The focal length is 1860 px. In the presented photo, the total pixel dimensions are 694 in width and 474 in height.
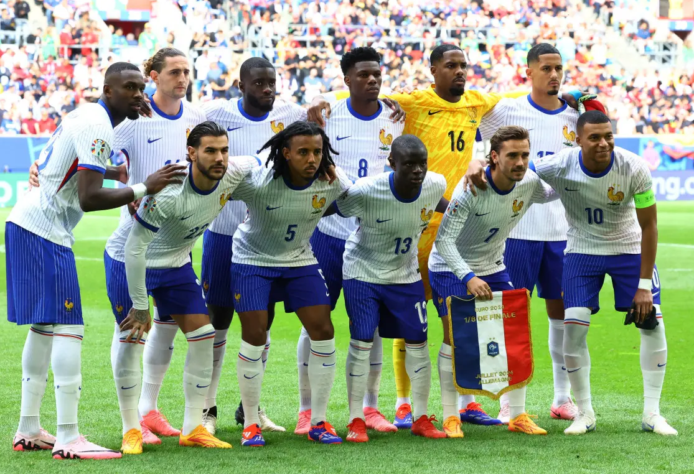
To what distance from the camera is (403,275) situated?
1105cm

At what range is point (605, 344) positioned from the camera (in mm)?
17156

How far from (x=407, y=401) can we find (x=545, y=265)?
146 centimetres

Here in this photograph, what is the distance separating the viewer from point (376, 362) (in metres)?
12.0

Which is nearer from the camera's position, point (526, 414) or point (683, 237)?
point (526, 414)

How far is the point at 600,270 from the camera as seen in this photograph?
37.2 feet

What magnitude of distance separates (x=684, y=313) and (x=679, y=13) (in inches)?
1936

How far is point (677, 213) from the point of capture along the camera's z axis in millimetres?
42121

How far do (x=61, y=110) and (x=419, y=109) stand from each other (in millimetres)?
35409

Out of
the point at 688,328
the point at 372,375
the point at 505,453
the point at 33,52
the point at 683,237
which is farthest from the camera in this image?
the point at 33,52

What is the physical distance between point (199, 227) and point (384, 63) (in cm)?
4505

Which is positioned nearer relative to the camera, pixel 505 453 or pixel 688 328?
pixel 505 453

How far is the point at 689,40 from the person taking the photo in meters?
66.9

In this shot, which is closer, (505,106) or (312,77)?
(505,106)

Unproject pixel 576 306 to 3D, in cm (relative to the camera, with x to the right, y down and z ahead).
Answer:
(140, 42, 1128)

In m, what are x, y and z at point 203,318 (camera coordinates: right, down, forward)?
(-0.80, 0.45, 10.27)

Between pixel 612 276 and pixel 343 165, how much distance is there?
1.90m

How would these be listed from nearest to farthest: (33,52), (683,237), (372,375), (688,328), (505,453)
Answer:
(505,453) < (372,375) < (688,328) < (683,237) < (33,52)

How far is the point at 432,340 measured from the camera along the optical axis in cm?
1770

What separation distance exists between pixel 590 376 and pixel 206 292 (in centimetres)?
431

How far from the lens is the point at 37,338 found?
9.83 metres

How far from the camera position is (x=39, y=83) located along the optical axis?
49127 millimetres

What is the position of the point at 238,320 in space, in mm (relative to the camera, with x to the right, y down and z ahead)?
(-1212, 924, 20642)
